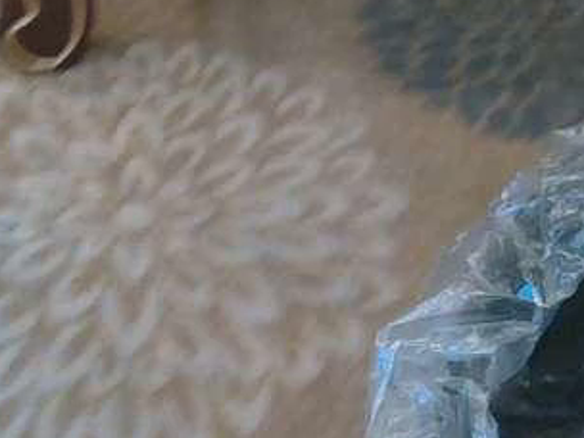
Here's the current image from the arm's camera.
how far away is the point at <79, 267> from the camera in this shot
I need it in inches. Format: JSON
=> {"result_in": 24.5}
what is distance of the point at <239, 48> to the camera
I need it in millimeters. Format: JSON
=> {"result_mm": 805}
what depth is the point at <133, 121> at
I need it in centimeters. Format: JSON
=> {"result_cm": 73.3}
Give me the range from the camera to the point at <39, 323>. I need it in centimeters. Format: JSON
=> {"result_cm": 58.9}
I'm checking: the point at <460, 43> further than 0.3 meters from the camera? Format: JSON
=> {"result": true}
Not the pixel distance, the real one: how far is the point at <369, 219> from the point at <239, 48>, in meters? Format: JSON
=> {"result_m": 0.257}
